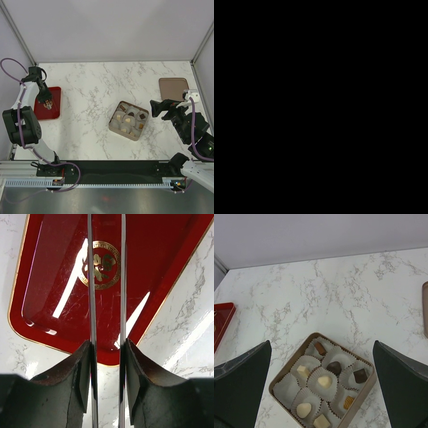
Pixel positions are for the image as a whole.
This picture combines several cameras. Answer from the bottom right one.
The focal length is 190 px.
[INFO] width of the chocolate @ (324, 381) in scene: 2.8cm
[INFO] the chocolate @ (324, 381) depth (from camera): 43.7cm
